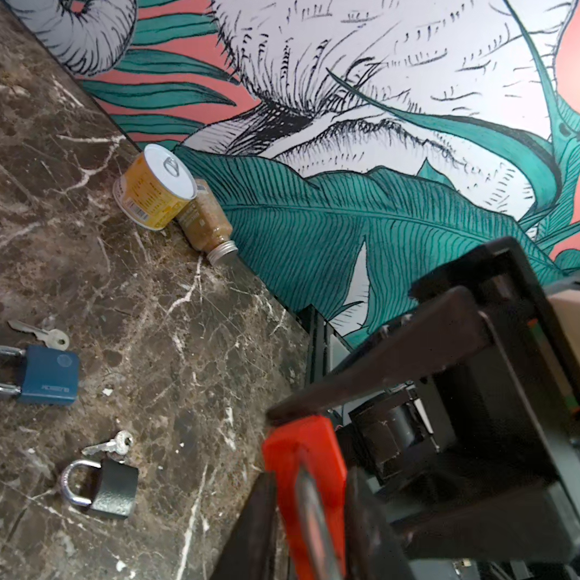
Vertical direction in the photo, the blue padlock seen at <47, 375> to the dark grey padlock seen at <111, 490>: down.
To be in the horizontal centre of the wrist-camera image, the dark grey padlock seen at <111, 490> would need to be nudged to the right.
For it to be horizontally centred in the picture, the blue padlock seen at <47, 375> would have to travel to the right.
